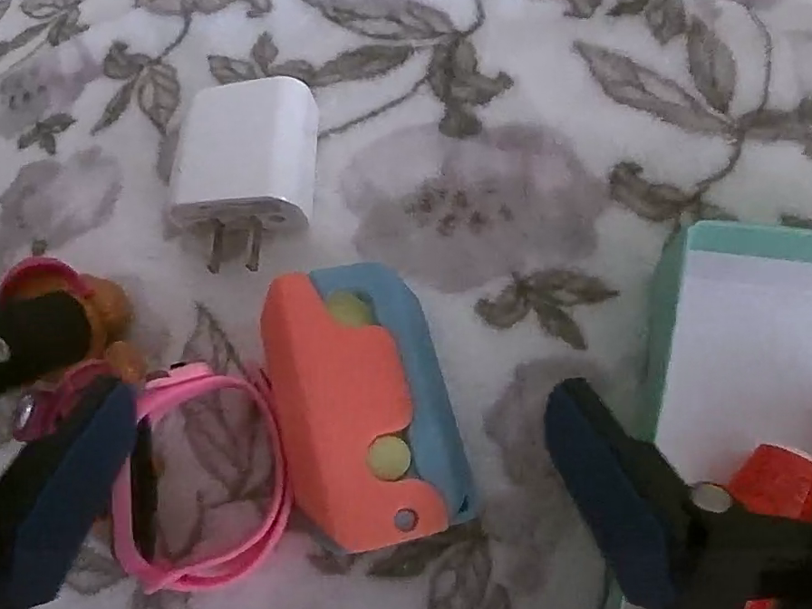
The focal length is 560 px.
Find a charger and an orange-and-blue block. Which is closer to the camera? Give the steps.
Charger: at (249, 167), depth ~ 15.3 cm
Orange-and-blue block: at (372, 402), depth ~ 12.1 cm
Compare the depths: 12.1 < 15.3
Answer: orange-and-blue block
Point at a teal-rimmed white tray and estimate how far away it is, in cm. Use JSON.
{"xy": [779, 312], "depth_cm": 11.7}
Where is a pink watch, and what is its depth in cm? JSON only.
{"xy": [195, 479], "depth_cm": 14.3}
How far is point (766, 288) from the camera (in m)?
0.120
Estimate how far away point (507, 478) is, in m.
0.125
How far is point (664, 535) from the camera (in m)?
0.060
